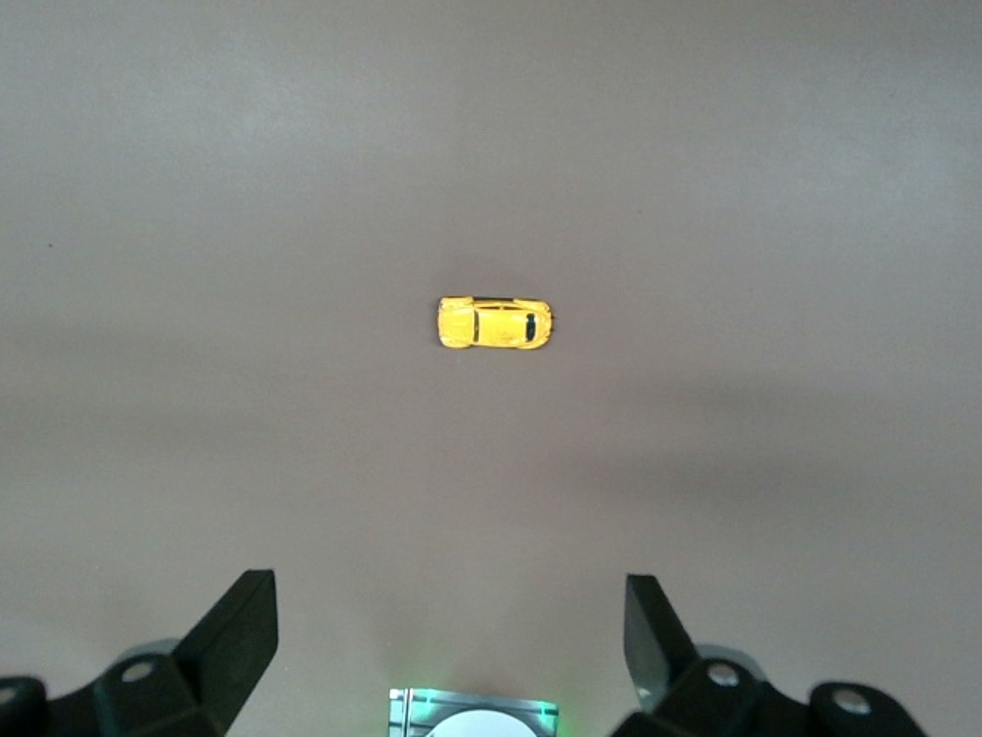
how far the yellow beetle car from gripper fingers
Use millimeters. Roughly 392 mm.
